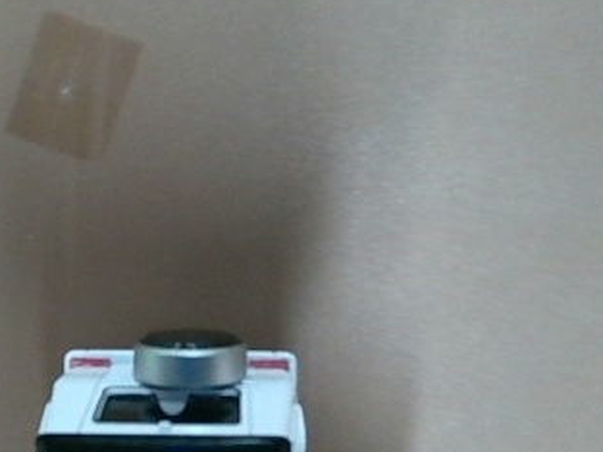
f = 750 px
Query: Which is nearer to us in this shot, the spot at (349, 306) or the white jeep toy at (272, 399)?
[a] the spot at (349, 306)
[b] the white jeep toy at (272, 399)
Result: [b]
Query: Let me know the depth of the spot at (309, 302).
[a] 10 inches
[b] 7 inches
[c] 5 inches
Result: [b]
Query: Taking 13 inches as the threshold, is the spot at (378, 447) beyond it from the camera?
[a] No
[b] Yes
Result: [a]
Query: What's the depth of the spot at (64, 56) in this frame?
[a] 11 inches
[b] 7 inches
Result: [b]
